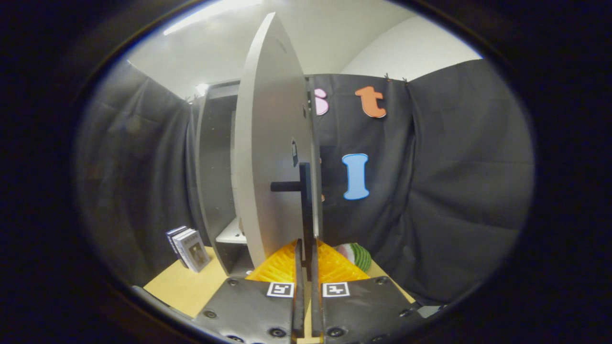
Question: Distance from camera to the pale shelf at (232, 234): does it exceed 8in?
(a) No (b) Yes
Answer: b

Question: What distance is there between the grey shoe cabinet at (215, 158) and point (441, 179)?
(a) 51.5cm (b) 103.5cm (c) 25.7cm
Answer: b

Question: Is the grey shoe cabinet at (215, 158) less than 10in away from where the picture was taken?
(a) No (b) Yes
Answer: a

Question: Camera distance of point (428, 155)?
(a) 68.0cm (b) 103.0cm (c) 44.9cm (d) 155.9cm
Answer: a

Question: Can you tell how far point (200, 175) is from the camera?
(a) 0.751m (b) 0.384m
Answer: b

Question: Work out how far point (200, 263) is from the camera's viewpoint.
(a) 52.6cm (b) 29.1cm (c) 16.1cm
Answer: a

